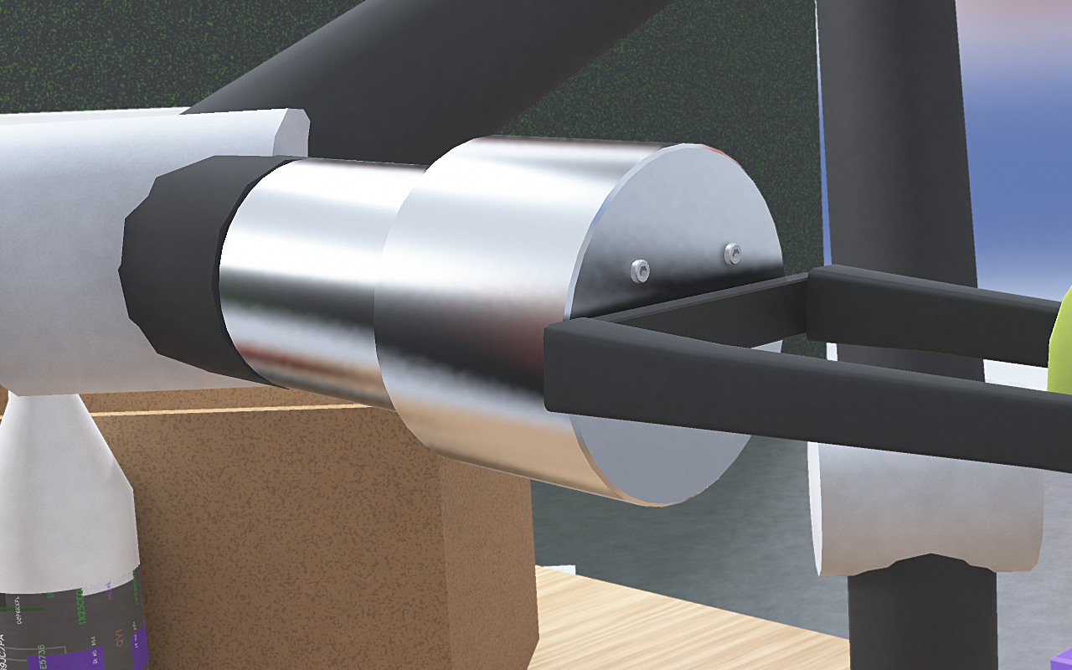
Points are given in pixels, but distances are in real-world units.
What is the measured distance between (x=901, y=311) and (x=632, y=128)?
4.880m

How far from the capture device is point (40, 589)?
0.746 m

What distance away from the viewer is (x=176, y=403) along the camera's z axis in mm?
1111

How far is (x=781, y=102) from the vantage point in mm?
5731

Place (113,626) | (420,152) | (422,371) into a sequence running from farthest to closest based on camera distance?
(113,626)
(420,152)
(422,371)

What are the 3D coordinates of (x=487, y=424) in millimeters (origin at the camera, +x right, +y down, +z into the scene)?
(-11, 20, 353)

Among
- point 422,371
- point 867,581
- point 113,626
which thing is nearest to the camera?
point 422,371

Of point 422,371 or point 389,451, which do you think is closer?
point 422,371

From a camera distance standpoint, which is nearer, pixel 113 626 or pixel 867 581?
pixel 867 581

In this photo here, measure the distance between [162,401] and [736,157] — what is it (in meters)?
4.610

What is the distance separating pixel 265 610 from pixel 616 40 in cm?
36.3

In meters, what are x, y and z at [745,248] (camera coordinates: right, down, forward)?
(0.049, -0.020, 0.371)

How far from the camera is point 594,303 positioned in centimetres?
33.2

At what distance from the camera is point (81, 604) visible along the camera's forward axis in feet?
2.466

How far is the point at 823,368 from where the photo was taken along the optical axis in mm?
280

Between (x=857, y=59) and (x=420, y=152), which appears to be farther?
(x=857, y=59)

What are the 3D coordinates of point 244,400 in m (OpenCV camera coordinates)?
(-0.201, 0.046, 1.104)

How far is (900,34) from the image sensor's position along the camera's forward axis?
2.357 ft

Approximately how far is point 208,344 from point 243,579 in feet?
1.315

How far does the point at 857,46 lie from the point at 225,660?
1.435 feet

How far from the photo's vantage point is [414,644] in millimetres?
805

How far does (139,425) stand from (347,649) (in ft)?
0.509

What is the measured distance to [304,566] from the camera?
2.647ft
